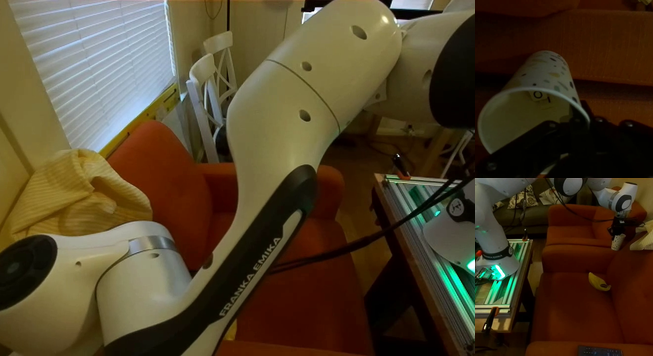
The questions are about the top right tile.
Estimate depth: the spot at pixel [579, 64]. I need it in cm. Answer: 22.2 cm.
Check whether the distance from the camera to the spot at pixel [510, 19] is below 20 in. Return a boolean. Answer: True
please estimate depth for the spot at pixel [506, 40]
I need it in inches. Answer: 8.4 in.
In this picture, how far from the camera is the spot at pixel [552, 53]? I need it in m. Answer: 0.207 m.
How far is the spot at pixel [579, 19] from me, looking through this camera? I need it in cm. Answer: 21.1 cm.
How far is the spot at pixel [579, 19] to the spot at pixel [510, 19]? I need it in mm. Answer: 80 mm.
